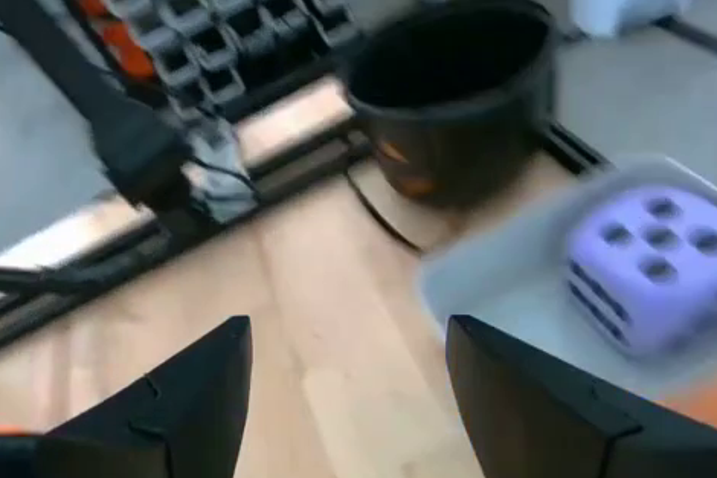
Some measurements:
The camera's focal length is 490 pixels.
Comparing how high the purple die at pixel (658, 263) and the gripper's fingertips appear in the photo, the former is higher.
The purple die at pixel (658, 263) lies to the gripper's right.
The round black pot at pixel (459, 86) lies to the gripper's right.
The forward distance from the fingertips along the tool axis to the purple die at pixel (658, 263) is 17.0 centimeters.
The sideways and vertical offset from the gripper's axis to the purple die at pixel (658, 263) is 19.9 centimeters to the right and 5.2 centimeters down.
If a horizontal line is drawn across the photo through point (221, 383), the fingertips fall above it.
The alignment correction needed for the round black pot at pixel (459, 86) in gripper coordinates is 14.2 centimeters to the right and 3.7 centimeters up.
